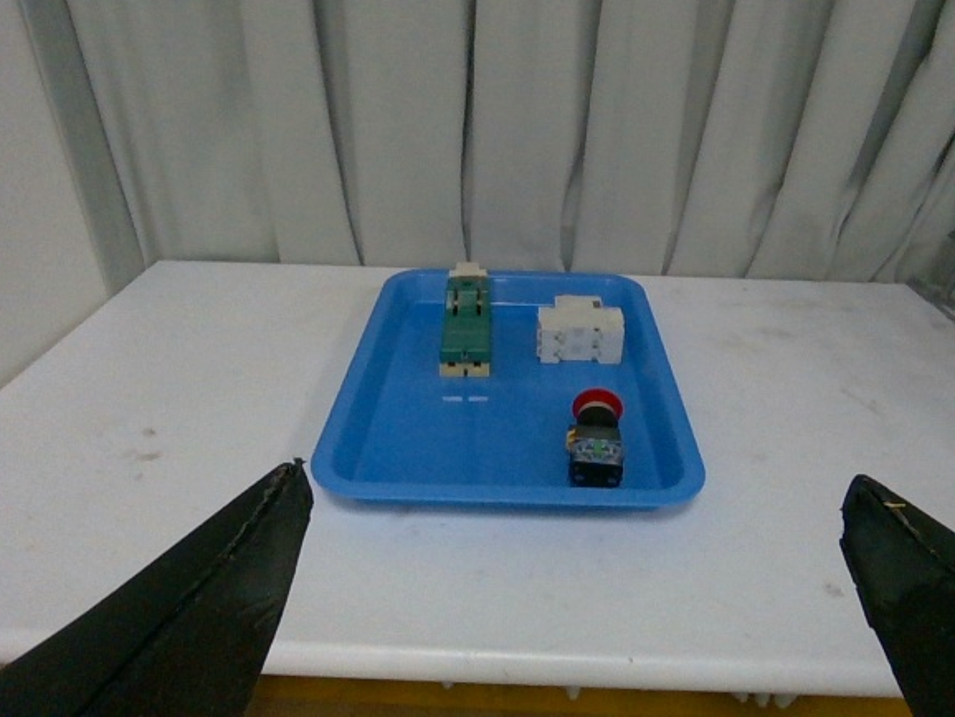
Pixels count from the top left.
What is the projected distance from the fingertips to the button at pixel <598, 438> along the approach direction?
About 11.1 in
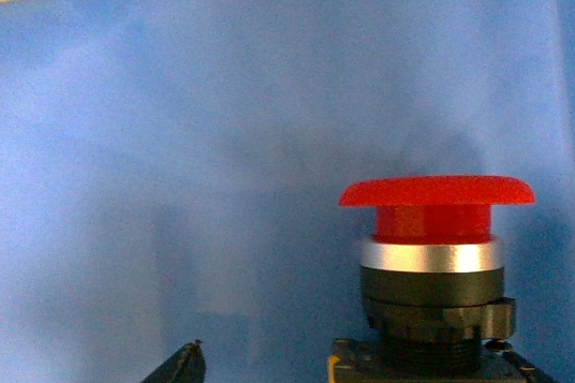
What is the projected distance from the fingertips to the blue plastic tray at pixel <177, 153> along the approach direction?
About 1.5 in
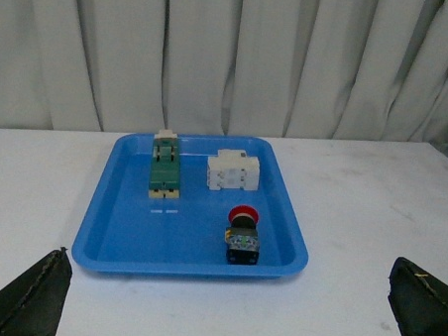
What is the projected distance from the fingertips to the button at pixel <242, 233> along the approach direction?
About 11.1 in
